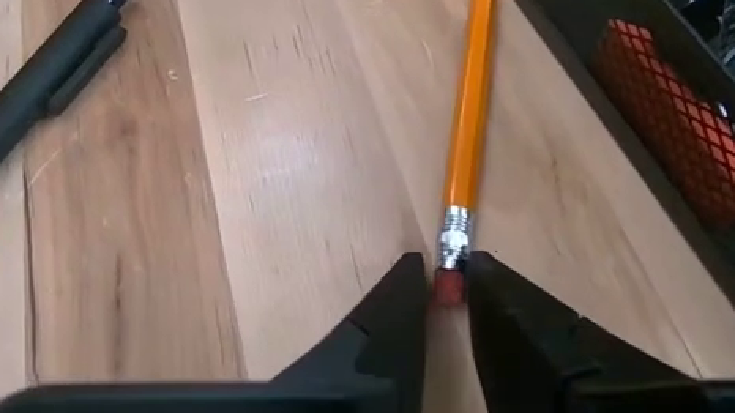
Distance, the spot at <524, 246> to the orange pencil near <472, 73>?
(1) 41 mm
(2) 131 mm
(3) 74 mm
(1)
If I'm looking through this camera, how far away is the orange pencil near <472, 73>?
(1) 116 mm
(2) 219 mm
(1)
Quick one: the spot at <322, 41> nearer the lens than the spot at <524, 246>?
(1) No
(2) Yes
(1)
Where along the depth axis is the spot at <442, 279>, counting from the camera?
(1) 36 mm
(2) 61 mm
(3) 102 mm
(3)
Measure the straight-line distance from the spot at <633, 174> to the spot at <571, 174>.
13 mm
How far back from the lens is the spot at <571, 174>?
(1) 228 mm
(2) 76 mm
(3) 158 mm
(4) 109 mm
(4)
